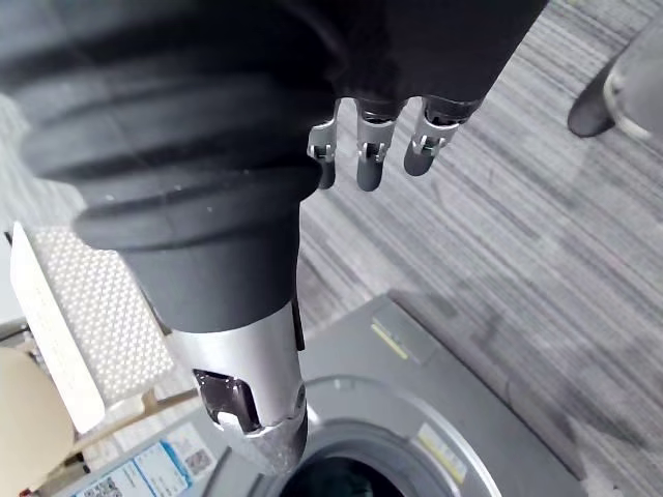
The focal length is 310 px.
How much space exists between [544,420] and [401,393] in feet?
1.060

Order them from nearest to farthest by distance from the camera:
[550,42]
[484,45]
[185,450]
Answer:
1. [484,45]
2. [185,450]
3. [550,42]

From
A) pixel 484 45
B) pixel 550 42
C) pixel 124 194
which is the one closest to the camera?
pixel 124 194

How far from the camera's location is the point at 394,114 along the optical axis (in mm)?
131

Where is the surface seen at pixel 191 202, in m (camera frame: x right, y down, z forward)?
(-0.021, -0.009, 0.051)

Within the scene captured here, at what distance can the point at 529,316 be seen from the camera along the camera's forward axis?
23.18 inches

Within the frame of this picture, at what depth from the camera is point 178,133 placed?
0.153ft

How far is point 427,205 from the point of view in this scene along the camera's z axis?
0.652 m

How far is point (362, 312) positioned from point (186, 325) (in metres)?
0.600

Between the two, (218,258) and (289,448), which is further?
(289,448)

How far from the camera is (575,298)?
54.3 cm

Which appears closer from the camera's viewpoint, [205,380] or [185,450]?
[205,380]

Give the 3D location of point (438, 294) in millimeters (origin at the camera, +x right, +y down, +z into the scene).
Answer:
(249, 74, 680)

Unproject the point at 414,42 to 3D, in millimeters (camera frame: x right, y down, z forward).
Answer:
(20, -47, 68)

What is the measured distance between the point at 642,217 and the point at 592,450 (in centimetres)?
43.1

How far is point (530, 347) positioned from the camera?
59.8 cm

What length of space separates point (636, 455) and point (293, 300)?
796 mm

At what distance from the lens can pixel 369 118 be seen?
140mm

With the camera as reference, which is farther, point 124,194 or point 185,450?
point 185,450

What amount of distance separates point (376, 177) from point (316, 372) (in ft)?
1.227

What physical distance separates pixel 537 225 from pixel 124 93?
648 millimetres

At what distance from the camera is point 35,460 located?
28.36 inches

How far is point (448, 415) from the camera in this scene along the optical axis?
1.795 ft
